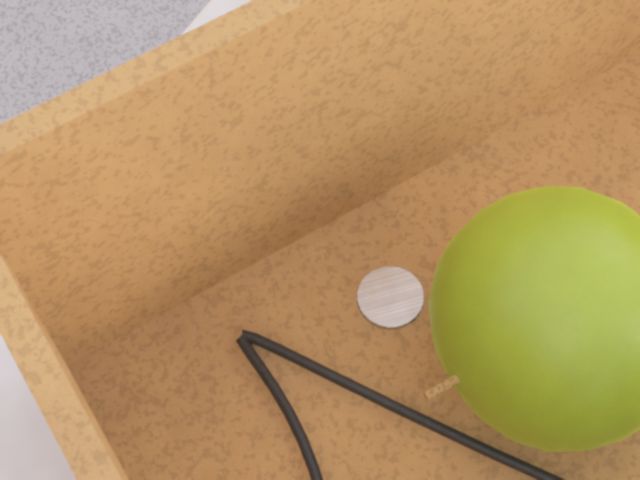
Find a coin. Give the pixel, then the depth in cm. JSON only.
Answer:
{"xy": [390, 297], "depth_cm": 38.2}

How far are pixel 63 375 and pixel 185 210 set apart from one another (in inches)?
3.86

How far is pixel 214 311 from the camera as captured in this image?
0.383 meters

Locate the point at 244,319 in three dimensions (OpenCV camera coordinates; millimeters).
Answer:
(-24, 25, 382)

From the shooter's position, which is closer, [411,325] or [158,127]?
[158,127]

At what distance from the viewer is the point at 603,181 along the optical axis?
0.401 meters

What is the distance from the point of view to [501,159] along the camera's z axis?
0.406 m

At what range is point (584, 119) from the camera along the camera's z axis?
1.354 ft

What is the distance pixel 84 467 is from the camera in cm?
24.0

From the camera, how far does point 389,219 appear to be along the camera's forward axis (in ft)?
1.302

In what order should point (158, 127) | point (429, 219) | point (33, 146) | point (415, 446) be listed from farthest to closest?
1. point (429, 219)
2. point (415, 446)
3. point (158, 127)
4. point (33, 146)

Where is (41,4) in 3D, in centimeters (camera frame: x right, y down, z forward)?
(-31.0, -26.2, 134.7)

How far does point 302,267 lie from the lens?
39.0 centimetres

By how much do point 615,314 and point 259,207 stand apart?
0.113 m

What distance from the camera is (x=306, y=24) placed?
299 millimetres

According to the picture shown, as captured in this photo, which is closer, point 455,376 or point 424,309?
point 455,376

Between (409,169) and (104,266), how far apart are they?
0.365ft

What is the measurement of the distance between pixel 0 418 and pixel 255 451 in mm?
80
